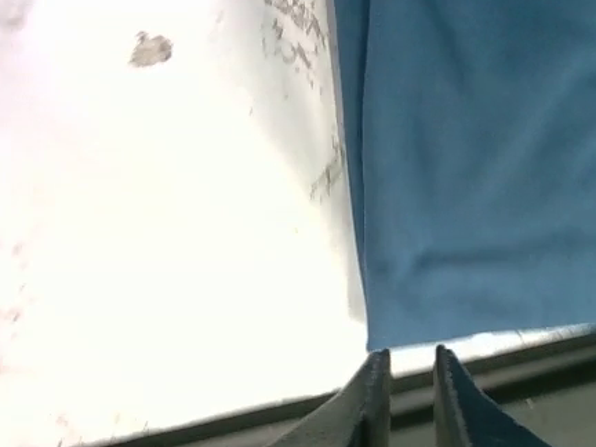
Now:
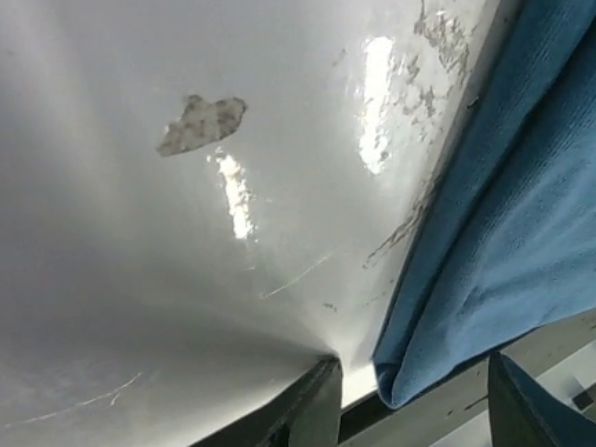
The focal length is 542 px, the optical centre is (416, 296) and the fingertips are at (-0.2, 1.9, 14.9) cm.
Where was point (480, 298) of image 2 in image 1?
[432, 261]
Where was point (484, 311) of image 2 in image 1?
[448, 280]
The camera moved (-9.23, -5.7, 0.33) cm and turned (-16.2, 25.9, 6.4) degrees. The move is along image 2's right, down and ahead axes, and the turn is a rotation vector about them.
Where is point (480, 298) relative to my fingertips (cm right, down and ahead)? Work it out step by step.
Same point in image 1: (432, 261)
Lens distortion: small
Corrected for the turn = (432, 261) rotated by (16.2, -25.9, -6.4) degrees = (148, 99)
Disparity in x = 148 - 480 = -332 px
Pixels from centre = 148 - 416 = -268 px
Depth = (focal length * move right - pixels from centre * move ahead) / disparity = (542 * (-9.23) - (-268) * 0.33) / (-332) = (-5002.66 - (-88.44)) / (-332) = -4914.22 / (-332) = 14.8 cm
Right of the camera = (x - centre x) * depth / focal length = (480 - 416) * 14.8 / 542 = 1.7 cm
Down from the camera = (y - centre y) * depth / focal length = (298 - 296) * 14.8 / 542 = 0.1 cm
From the fingertips = (right, down, depth) - fingertips = (1.7, 0.1, 14.8) - (-0.2, 1.9, 14.9) = (1.9, -1.8, -0.1) cm
Between the fingers? maybe
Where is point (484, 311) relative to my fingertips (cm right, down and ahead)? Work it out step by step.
Same point in image 1: (448, 280)
Lens distortion: small
Corrected for the turn = (448, 280) rotated by (16.2, -25.9, -6.4) degrees = (173, 121)
Disparity in x = 173 - 484 = -311 px
Pixels from centre = 173 - 416 = -243 px
Depth = (focal length * move right - pixels from centre * move ahead) / disparity = (542 * (-9.23) - (-243) * 0.33) / (-311) = (-5002.66 - (-80.19)) / (-311) = -4922.47 / (-311) = 15.8 cm
Right of the camera = (x - centre x) * depth / focal length = (484 - 416) * 15.8 / 542 = 2.0 cm
Down from the camera = (y - centre y) * depth / focal length = (311 - 296) * 15.8 / 542 = 0.4 cm
From the fingertips = (right, down, depth) - fingertips = (2.0, 0.4, 15.8) - (-0.2, 1.9, 14.9) = (2.2, -1.5, 0.9) cm
Between the fingers? no
